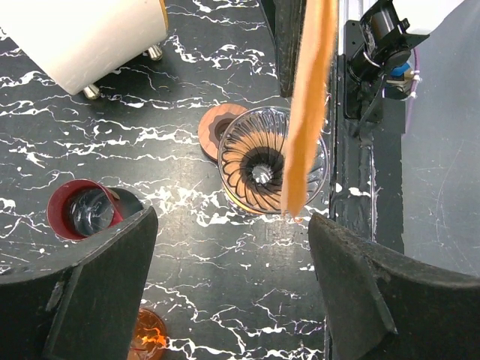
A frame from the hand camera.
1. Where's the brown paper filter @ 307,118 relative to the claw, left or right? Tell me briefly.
I'd say right.
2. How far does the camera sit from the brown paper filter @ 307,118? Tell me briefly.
Looks like 7.9 cm.
